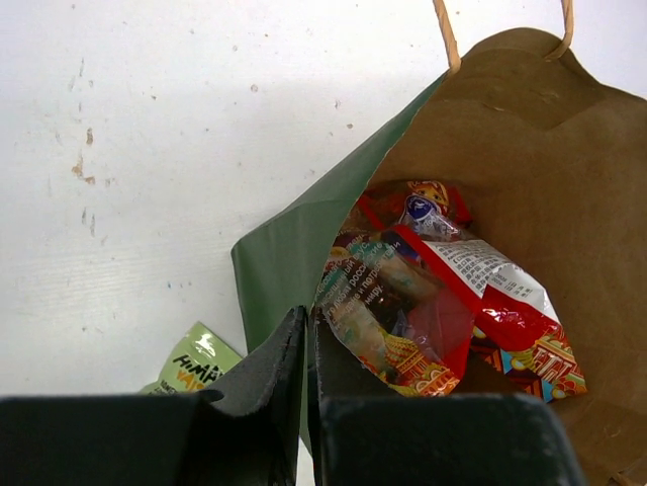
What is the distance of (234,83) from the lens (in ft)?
1.31

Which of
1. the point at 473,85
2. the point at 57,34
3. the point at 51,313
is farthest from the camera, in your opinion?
the point at 57,34

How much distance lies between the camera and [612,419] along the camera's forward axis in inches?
7.81

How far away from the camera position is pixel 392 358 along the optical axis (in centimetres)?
21.4

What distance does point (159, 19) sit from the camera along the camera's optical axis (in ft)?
1.27

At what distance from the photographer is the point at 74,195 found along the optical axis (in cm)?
34.8

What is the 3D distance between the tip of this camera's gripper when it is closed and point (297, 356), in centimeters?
4.9

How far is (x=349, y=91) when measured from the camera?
0.44m

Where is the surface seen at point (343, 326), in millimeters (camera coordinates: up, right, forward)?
(-48, 8, 235)

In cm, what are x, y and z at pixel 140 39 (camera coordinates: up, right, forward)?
(20.0, -18.5, 37.9)

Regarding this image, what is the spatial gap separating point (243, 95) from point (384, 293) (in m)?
0.28

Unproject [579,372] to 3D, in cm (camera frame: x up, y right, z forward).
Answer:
(-7.0, 13.9, 21.8)

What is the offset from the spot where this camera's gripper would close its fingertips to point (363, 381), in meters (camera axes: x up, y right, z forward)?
(-0.003, 0.015, -0.068)

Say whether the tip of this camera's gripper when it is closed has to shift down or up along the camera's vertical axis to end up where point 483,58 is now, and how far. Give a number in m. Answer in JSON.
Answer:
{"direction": "up", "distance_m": 0.114}

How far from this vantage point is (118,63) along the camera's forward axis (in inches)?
14.61

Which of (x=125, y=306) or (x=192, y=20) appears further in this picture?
(x=192, y=20)

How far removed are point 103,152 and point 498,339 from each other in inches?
14.21

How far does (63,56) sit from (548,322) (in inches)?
17.63

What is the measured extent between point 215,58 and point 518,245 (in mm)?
336

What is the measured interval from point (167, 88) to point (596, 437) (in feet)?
1.40

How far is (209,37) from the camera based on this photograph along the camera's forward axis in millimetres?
399

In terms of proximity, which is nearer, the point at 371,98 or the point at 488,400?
the point at 488,400

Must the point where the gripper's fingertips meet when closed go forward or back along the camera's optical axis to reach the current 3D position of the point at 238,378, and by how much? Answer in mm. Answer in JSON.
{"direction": "back", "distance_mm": 65}

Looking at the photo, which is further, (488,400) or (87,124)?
(87,124)

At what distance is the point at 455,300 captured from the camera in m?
0.20

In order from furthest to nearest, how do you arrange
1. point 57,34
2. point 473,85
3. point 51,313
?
point 57,34 → point 51,313 → point 473,85

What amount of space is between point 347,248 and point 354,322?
49 millimetres
